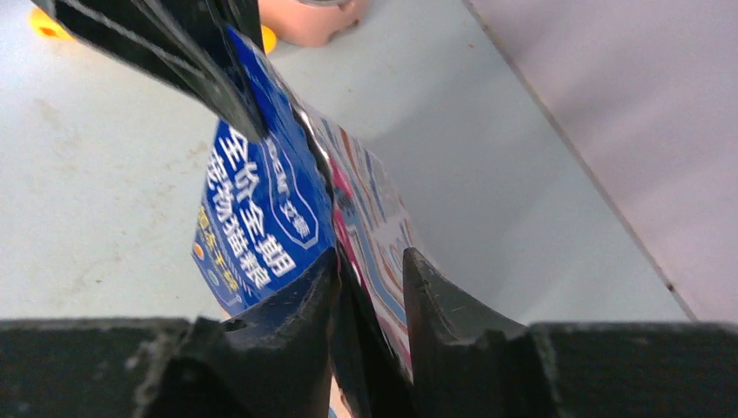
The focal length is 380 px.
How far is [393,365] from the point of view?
0.409 ft

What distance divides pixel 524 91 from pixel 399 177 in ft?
0.857

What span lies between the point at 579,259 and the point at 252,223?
491mm

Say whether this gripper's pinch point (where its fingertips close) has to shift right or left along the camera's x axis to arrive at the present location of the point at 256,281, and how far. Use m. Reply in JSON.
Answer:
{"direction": "left", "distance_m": 0.061}

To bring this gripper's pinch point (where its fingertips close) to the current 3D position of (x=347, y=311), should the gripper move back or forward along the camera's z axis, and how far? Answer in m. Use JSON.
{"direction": "back", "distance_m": 0.018}

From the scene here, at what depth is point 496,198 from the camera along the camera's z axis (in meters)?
0.504

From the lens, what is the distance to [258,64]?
0.425 feet

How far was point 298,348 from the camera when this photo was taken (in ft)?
0.212

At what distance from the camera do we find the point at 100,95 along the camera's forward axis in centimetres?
38.1

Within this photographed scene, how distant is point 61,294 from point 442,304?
0.392 m

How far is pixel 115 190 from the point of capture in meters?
0.367

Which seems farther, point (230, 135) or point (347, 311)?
point (230, 135)

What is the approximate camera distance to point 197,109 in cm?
40.8

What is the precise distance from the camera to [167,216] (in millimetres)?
376

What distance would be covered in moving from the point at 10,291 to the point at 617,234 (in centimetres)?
72.6

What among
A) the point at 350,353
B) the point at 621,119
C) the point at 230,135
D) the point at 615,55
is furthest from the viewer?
the point at 621,119

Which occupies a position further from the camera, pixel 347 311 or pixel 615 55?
pixel 615 55

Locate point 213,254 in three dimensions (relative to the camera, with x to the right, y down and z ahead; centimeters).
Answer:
(-9.7, 2.7, 22.7)

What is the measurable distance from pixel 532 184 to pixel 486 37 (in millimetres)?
233

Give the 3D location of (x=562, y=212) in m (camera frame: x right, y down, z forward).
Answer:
(0.273, 0.005, 0.534)

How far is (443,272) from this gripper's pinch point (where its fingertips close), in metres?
0.323

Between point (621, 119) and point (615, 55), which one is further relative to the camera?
point (621, 119)

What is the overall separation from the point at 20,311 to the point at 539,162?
612 mm

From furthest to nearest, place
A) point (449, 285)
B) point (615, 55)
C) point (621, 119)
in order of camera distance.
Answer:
1. point (621, 119)
2. point (615, 55)
3. point (449, 285)

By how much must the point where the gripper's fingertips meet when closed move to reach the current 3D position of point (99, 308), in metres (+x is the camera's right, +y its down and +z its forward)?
(-0.251, 0.074, 0.193)

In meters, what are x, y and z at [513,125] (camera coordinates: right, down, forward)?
(0.205, -0.122, 0.542)

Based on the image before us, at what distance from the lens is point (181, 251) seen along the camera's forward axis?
0.373 meters
